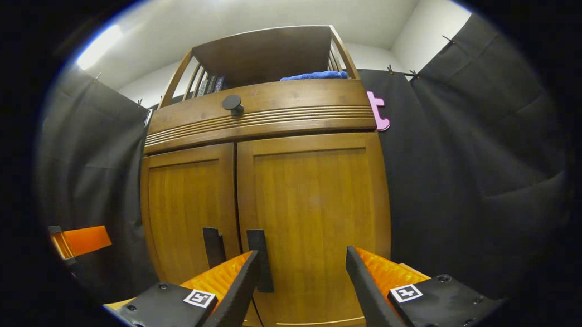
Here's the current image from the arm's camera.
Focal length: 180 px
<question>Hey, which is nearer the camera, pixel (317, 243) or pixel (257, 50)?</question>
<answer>pixel (317, 243)</answer>
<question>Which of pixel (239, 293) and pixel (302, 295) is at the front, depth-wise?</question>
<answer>pixel (239, 293)</answer>
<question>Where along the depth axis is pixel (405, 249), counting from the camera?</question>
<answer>71.4 centimeters</answer>
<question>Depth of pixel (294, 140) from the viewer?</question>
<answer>33.0 centimeters</answer>
